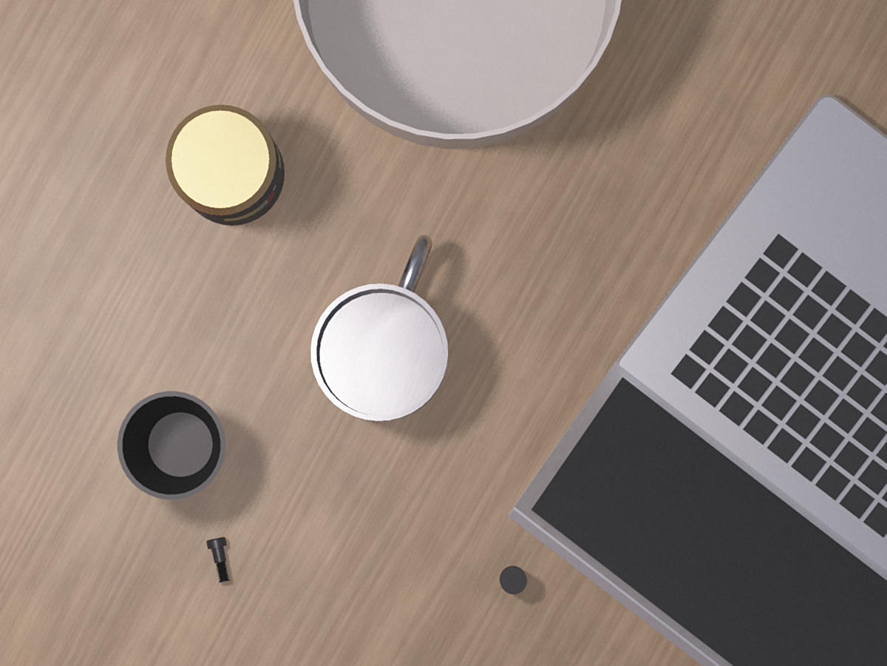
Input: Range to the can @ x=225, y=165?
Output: 2.11 metres.
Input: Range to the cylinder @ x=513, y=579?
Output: 2.20 metres.
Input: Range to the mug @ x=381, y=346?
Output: 2.22 metres.
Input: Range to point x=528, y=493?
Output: 2.06 metres.
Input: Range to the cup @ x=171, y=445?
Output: 2.22 metres.
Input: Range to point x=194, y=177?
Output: 2.11 metres.
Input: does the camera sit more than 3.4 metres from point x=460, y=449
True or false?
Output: False.
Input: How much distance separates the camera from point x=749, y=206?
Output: 2.22 metres.
